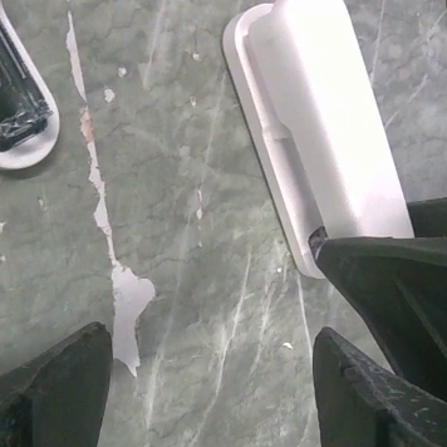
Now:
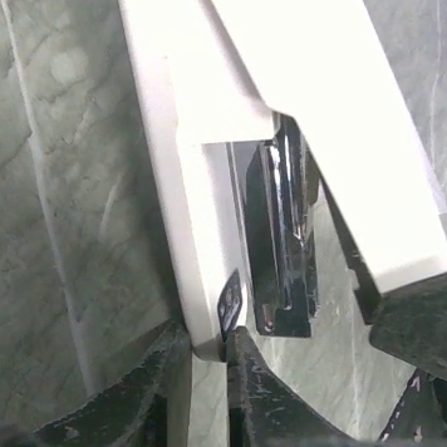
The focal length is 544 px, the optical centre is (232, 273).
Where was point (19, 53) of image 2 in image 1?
[380, 36]
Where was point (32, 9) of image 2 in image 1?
[390, 21]
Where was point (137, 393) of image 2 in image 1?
on the gripper
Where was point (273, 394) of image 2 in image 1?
on the gripper
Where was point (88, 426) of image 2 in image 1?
on the gripper
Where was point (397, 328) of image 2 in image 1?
moved
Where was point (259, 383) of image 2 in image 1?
on the gripper
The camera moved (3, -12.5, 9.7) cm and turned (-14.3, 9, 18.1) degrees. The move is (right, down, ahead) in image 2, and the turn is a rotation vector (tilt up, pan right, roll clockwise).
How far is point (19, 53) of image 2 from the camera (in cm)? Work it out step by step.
Same point in image 1: (380, 36)
Lens distortion: small
With the camera's turn undone = (380, 36) rotated by (14.3, -9, -18.1) degrees = (194, -168)
Parallax in y = -168 - 53 = -221 px
Pixels from centre = -168 - 273 = -441 px
Depth = (focal length * move down - pixels from centre * move ahead) / parallax = (544 * (-12.5) - (-441) * 9.7) / (-221) = (-6800 - (-4277.7)) / (-221) = -2522.3 / (-221) = 11.4 cm
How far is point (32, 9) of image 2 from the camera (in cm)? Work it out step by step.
Same point in image 1: (390, 21)
Lens distortion: small
With the camera's turn undone = (390, 21) rotated by (14.3, -9, -18.1) degrees = (200, -190)
Parallax in y = -190 - 9 = -199 px
Pixels from centre = -190 - 273 = -463 px
Depth = (focal length * move down - pixels from centre * move ahead) / parallax = (544 * (-12.5) - (-463) * 9.7) / (-199) = (-6800 - (-4491.1)) / (-199) = -2308.9 / (-199) = 11.6 cm
